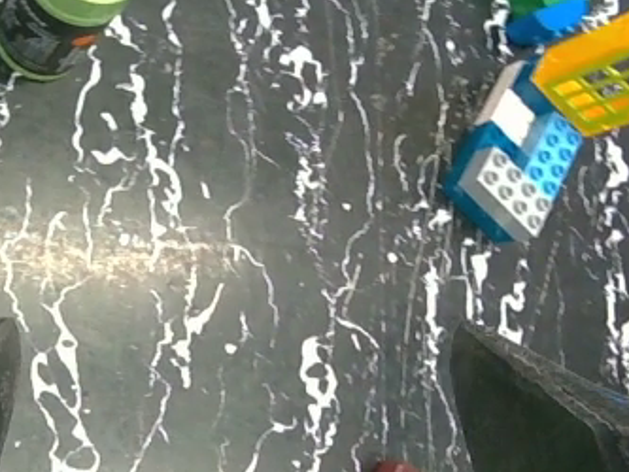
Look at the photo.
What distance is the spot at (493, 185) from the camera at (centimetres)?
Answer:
It's roughly 51.8 centimetres from the lens.
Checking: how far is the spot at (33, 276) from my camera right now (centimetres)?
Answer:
38.1 centimetres.
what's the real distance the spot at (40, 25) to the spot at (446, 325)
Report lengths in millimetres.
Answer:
Somewhere around 336 millimetres.
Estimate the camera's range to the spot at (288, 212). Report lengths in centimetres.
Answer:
47.2 centimetres, roughly.
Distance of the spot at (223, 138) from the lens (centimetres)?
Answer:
45.3 centimetres from the camera.
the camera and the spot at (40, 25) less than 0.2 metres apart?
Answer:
No
